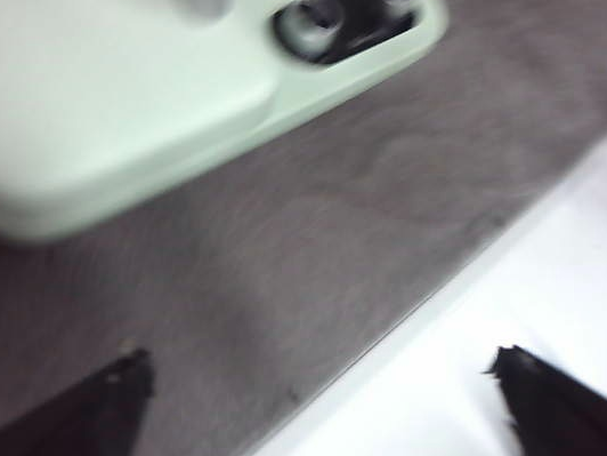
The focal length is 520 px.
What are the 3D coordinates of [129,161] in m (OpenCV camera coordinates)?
(-0.078, -0.030, 0.239)

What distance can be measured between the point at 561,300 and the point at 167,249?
0.299 meters

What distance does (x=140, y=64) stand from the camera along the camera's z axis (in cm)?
25.4

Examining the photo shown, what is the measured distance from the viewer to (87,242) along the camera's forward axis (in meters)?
0.304

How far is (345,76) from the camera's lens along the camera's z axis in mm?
337

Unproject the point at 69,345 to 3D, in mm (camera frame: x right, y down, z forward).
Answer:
(-124, 62, 281)

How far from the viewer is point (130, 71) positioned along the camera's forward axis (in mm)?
251

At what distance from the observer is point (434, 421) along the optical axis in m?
0.327

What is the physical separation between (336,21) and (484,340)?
0.782ft

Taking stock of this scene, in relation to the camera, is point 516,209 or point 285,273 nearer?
point 285,273

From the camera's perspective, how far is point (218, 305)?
12.34 inches

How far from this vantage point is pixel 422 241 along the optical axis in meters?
0.380

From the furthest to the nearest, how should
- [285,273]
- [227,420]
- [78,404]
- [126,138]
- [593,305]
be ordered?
[593,305], [285,273], [227,420], [126,138], [78,404]

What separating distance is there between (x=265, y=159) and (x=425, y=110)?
0.153m

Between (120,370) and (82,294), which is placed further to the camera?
(82,294)

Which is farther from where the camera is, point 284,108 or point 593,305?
point 593,305

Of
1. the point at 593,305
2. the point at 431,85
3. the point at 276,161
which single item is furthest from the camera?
the point at 431,85

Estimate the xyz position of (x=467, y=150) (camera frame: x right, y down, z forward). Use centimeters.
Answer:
(13.7, -6.5, 42.8)

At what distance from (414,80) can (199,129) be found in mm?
246

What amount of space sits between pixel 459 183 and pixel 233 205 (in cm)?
18.6

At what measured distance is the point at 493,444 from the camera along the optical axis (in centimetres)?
33.3

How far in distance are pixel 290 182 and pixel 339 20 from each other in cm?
10.9

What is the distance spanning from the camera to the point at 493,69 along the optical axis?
47.7cm
